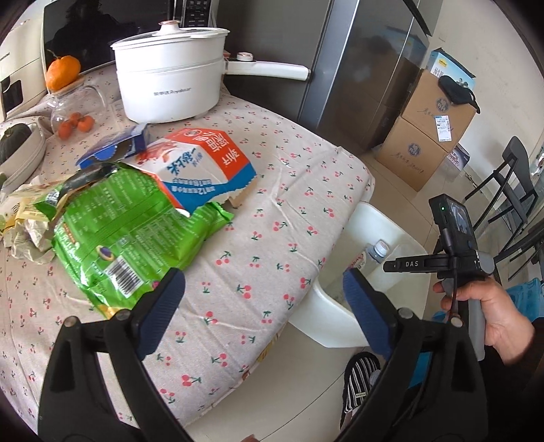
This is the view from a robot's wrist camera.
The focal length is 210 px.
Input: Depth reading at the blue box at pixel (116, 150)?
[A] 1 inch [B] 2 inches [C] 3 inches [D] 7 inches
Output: D
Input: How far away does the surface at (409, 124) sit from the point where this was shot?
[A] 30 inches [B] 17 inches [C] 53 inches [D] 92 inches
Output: A
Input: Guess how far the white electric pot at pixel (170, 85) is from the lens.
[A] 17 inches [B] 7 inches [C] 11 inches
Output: C
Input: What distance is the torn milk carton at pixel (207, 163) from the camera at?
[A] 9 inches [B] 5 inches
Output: A
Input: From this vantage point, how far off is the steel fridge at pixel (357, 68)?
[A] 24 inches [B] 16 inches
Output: B
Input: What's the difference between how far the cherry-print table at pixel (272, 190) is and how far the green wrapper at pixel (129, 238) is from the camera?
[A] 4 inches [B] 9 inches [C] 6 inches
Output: A
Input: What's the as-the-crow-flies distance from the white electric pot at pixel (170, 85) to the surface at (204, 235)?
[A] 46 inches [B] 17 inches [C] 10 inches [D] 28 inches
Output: C
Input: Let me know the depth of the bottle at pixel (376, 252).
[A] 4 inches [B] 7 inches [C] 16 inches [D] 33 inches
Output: C
